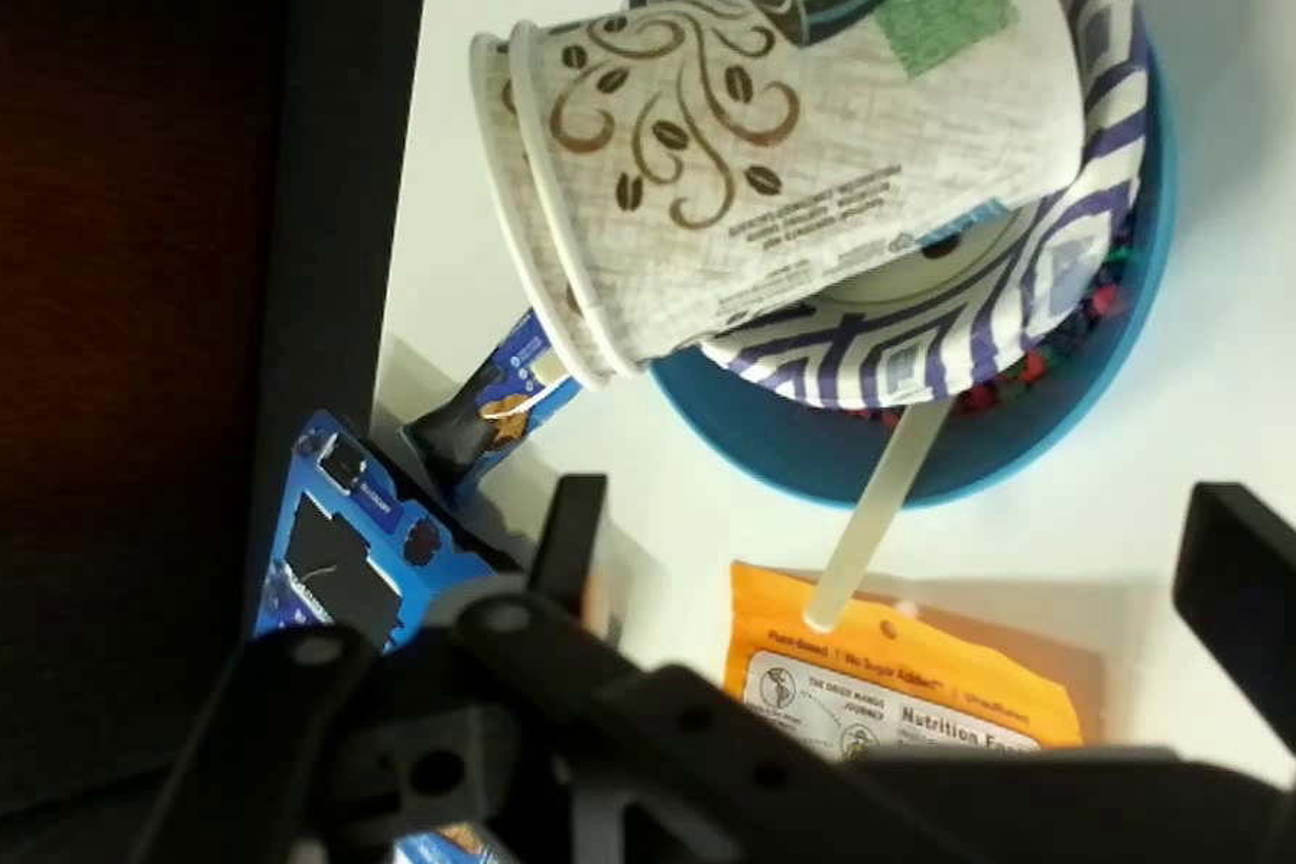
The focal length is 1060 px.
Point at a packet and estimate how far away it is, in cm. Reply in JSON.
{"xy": [873, 687], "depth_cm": 38.6}
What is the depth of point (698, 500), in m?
0.43
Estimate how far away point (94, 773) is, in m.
1.16
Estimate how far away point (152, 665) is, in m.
1.16
